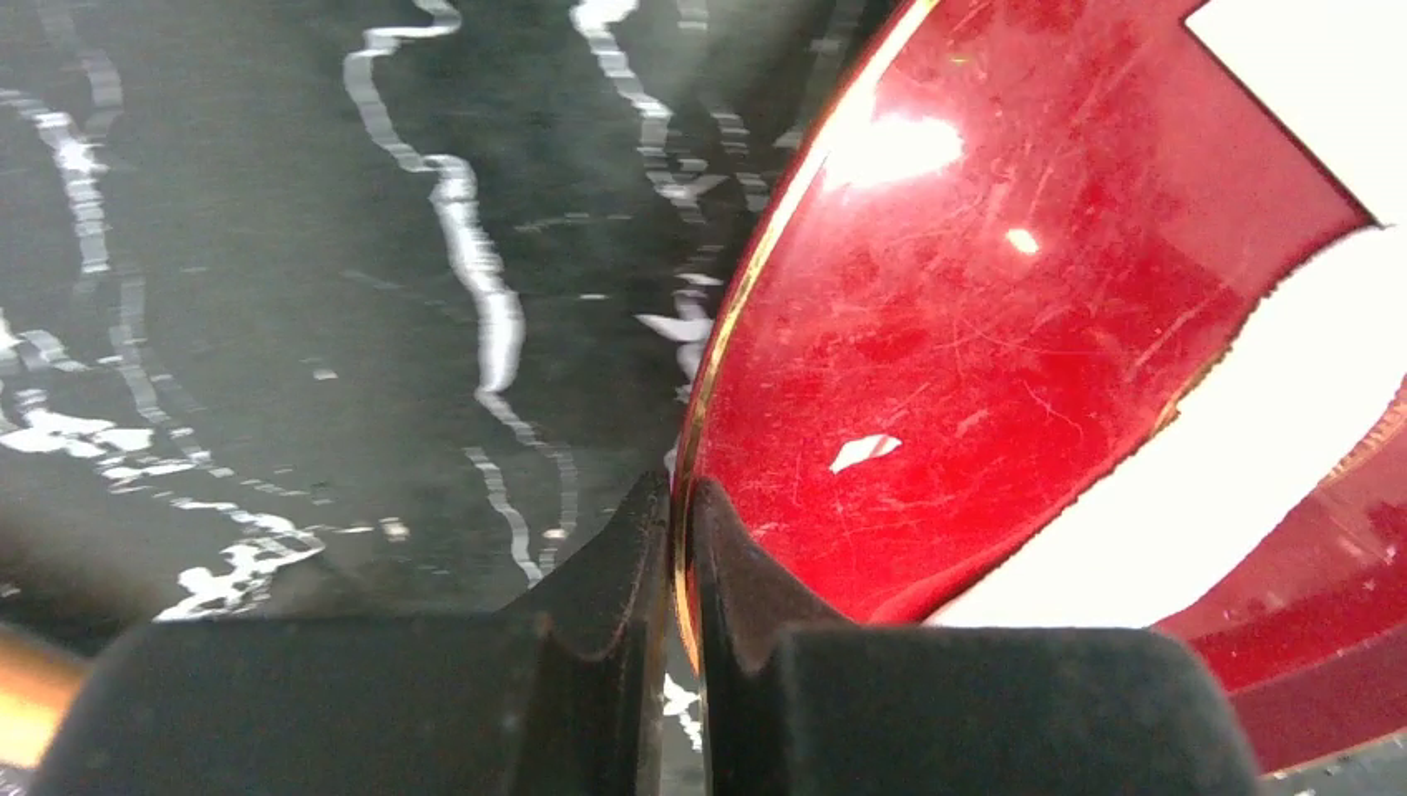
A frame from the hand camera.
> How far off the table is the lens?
~12.1 centimetres
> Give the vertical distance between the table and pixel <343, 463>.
~0.0 centimetres
